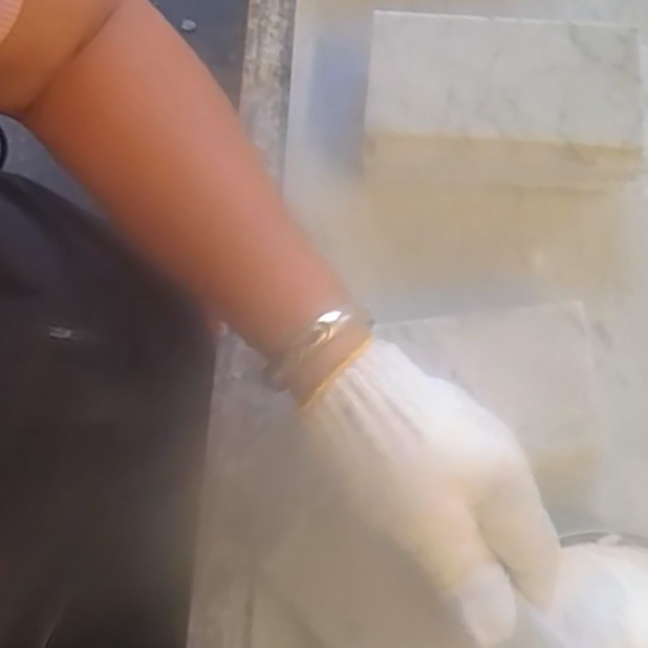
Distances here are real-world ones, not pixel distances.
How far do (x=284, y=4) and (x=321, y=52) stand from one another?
2.02 inches

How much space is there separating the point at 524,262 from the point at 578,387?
0.291 feet

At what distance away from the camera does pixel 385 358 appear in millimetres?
315

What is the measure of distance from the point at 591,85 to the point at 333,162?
0.521 ft

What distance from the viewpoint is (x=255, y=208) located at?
1.079ft

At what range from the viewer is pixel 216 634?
425 millimetres

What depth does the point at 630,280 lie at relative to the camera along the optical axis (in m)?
0.423

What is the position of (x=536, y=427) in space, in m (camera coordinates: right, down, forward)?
(0.110, 0.051, 0.380)

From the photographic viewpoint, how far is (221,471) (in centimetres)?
44.6

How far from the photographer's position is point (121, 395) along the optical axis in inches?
18.99

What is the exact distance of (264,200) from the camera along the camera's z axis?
0.332 m

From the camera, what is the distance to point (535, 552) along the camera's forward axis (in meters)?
0.316

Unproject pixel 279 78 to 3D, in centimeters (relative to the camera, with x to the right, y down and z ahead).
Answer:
(-2.6, -15.9, 48.2)

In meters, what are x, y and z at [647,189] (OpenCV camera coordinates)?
(0.194, -0.081, 0.424)

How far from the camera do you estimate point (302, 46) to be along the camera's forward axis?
0.465m
